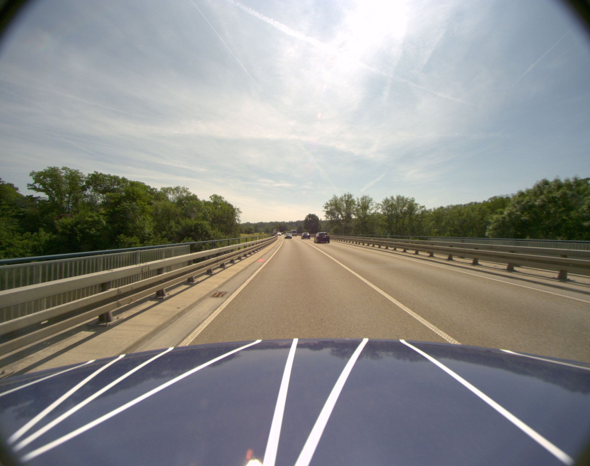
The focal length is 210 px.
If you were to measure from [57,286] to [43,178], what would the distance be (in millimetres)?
91841

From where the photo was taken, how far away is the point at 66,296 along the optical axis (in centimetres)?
270

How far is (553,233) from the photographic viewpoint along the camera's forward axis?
2117 cm

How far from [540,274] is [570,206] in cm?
2452

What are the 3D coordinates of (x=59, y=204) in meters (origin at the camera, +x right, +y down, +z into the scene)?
(-72.00, -9.38, 63.02)

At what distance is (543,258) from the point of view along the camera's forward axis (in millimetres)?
5934

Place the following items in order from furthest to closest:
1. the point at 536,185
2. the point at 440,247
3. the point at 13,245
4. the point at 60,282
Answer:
the point at 13,245 → the point at 536,185 → the point at 440,247 → the point at 60,282

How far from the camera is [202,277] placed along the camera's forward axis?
716 cm

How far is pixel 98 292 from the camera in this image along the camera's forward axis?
123 inches

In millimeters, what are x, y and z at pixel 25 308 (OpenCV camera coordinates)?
(-3000, 814, 2297)

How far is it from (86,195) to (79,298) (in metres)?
91.8

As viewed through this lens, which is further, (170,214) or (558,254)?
(170,214)

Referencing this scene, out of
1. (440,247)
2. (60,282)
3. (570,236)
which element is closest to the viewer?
(60,282)

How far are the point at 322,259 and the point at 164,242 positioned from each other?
51.3 meters

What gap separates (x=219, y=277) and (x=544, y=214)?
32.6 meters

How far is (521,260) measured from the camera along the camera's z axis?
6.30 meters

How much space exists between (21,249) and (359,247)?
62.4 metres

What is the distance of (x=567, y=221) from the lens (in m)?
20.9

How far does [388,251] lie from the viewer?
15281 millimetres

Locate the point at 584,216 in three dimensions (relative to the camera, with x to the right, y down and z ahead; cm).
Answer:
(2732, -181, 1964)

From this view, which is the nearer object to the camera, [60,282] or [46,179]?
[60,282]

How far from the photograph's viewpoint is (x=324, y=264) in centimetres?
1043

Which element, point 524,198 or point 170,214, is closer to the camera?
point 524,198
